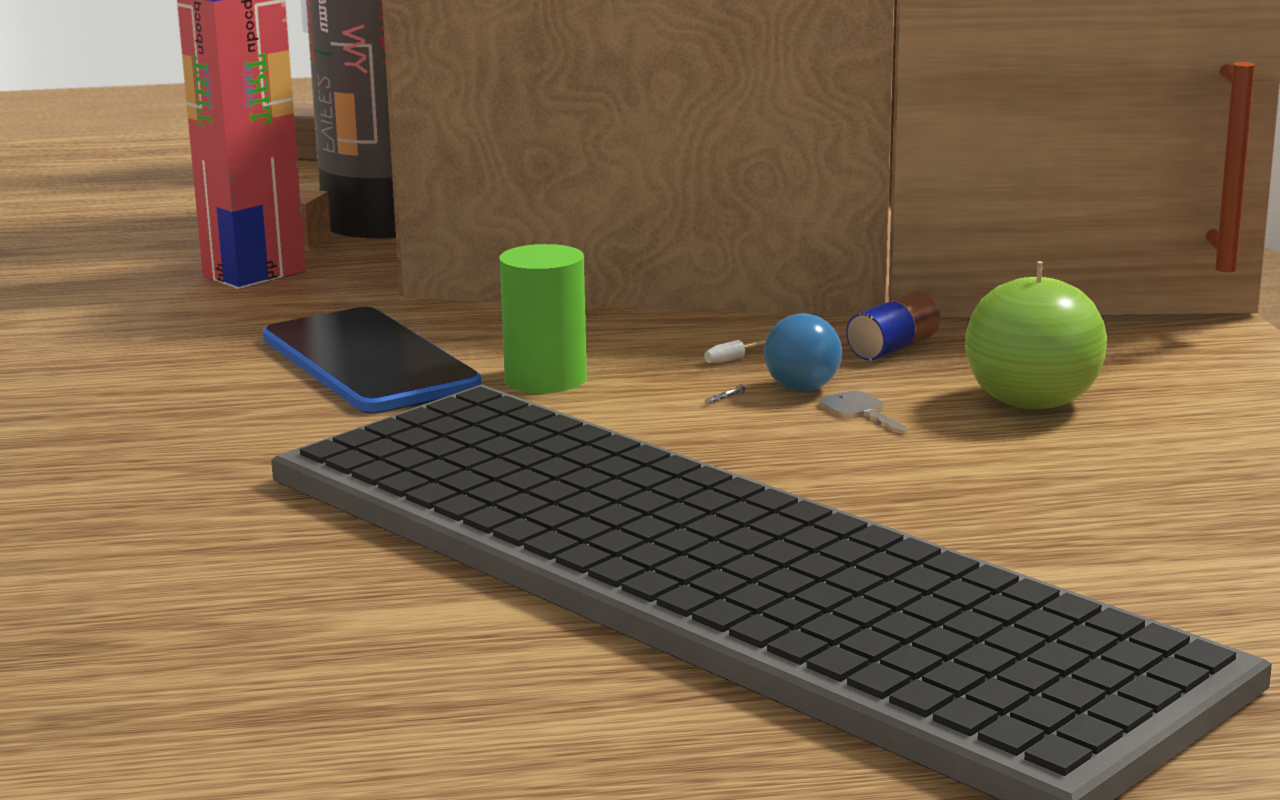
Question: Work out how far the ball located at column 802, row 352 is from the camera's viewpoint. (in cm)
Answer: 104.2 centimetres

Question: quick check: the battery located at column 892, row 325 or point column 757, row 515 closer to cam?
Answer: point column 757, row 515

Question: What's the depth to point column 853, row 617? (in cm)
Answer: 79.0 centimetres

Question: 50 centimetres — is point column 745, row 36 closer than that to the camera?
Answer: no

